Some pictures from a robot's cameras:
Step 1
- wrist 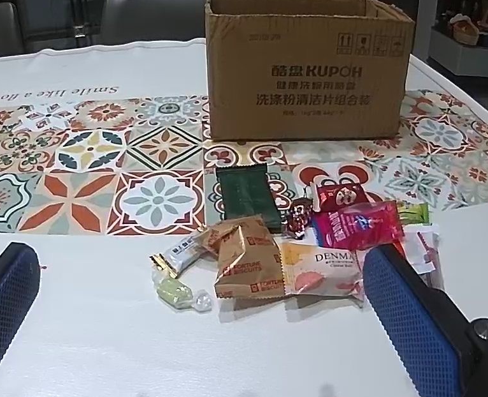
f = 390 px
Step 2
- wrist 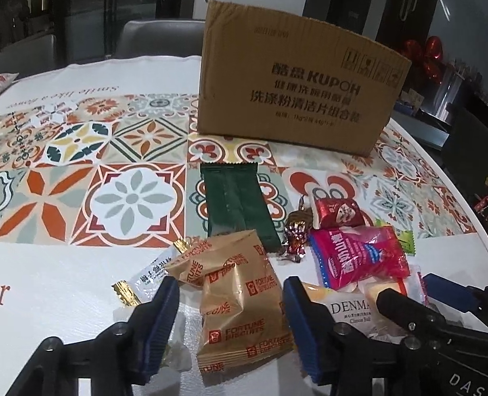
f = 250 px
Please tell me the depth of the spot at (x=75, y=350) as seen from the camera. 6.0 cm
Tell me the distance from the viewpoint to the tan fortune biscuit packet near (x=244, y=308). 10.4 cm
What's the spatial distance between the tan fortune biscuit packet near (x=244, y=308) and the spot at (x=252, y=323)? 0.9 cm
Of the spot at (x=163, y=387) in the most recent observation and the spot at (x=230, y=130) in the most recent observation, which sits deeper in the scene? the spot at (x=230, y=130) in the most recent observation
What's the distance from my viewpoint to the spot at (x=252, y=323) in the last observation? 10.5 cm
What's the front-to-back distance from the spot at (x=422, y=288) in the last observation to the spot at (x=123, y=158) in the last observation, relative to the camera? 7.7 cm
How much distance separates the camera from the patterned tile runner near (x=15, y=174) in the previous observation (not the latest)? 39.4 cm
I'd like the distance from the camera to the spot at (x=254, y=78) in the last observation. 22.8 cm
